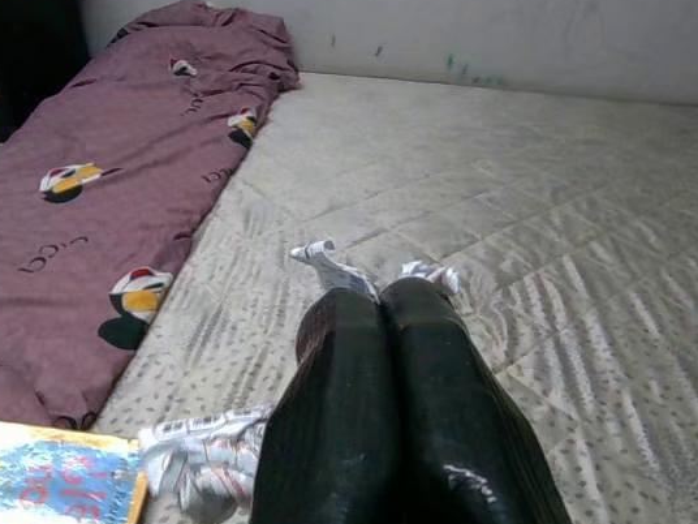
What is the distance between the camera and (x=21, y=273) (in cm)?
65.0

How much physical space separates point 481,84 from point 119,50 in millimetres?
883

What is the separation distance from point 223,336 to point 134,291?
126 mm

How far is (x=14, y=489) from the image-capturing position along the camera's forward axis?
0.426m

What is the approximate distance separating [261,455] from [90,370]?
0.542 metres

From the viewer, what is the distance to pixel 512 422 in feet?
0.215

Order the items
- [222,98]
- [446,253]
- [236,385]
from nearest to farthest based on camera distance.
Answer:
[236,385], [446,253], [222,98]

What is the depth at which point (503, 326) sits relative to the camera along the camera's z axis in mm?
658

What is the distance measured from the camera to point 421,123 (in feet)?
3.792

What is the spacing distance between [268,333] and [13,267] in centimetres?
34.0

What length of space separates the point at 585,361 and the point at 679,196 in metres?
0.519

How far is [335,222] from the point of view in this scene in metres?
0.822

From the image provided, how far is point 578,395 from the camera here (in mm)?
576

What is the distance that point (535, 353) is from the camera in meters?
0.624

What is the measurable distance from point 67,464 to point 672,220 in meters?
0.921

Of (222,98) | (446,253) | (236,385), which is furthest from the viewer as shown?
(222,98)

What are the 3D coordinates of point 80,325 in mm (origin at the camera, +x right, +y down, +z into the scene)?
(-300, 71, 585)

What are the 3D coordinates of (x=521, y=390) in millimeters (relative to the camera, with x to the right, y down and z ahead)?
(186, 139, 576)

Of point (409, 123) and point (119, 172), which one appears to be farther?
point (409, 123)

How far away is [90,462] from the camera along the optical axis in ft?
1.482

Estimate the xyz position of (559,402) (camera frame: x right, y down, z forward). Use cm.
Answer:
(22.3, 14.9, 56.8)

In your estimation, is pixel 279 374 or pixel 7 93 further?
pixel 7 93

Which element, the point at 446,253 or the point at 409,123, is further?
the point at 409,123
